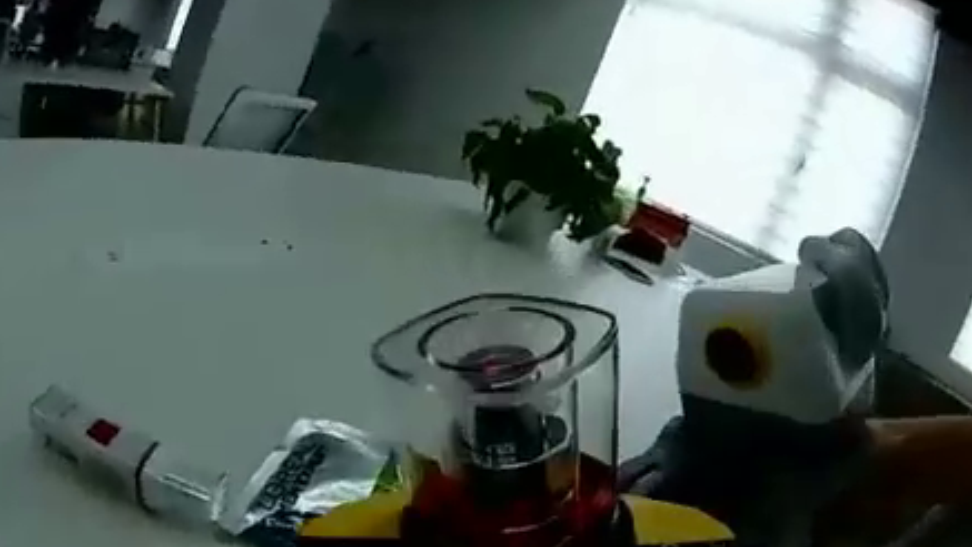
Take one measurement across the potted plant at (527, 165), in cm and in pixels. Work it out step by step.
Actual size: about 33.8 cm
Endpoints: (468, 165), (617, 165)
Size in the image = 617 - 468 = 149 px
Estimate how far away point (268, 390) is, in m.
0.285
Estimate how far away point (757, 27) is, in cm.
202.3
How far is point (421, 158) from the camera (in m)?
2.891
